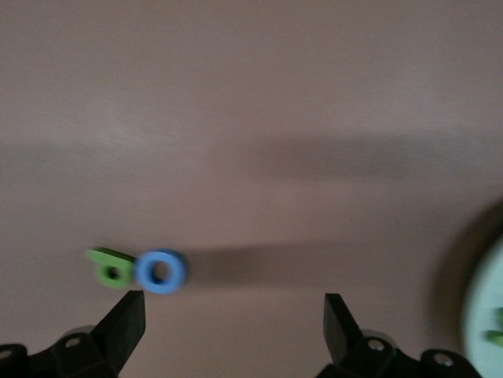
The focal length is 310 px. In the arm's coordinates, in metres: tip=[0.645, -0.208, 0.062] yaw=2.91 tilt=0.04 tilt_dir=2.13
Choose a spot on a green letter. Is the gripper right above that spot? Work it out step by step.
Green letter: at (111, 268)
Where the gripper would land: (238, 265)
Offset right in the image ≈ -0.095 m
Offset up in the image ≈ 0.000 m
Image right, in the arm's axes = (cos(yaw), sin(yaw)) = (cos(2.91), sin(2.91)) = (-0.973, 0.230)
Image up, in the arm's axes = (-sin(yaw), cos(yaw)) = (-0.230, -0.973)
Move = offset right * image right + offset up * image up = -0.095 * (-0.973, 0.230) + 0.000 * (-0.230, -0.973) = (0.092, -0.022) m
Target = tip + move = (0.645, -0.208) + (0.092, -0.022) = (0.737, -0.230) m
Distance to move = sqrt(0.092^2 + (-0.022)^2) = 0.095 m
Lined up (within 0.02 m)? 0.095 >= 0.02, so no
